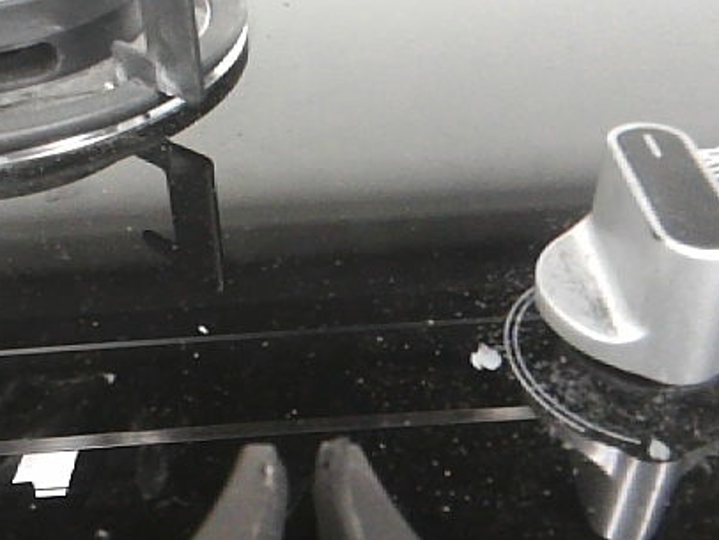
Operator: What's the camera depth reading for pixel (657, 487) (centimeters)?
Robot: Somewhere near 15.4 cm.
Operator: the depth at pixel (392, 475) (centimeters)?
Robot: Roughly 15.6 cm.
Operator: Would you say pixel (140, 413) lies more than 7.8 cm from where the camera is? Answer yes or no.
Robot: yes
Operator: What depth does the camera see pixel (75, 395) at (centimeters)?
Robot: Around 17.3 cm.
